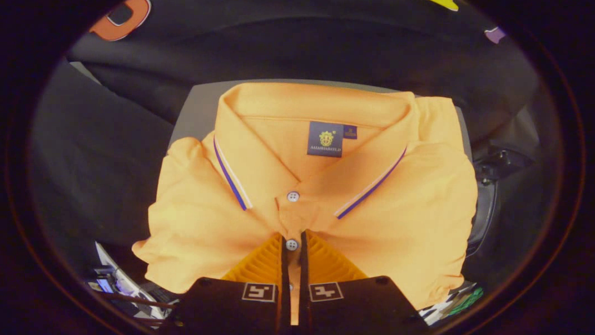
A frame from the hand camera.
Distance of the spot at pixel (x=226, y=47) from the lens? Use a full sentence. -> The picture puts the spot at pixel (x=226, y=47) at a depth of 0.384m.
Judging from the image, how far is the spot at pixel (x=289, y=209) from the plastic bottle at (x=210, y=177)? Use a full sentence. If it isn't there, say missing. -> missing
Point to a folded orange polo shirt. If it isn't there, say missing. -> (x=381, y=206)
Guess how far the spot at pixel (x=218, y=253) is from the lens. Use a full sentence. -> As far as I can tell, the spot at pixel (x=218, y=253) is 0.121m from the camera.
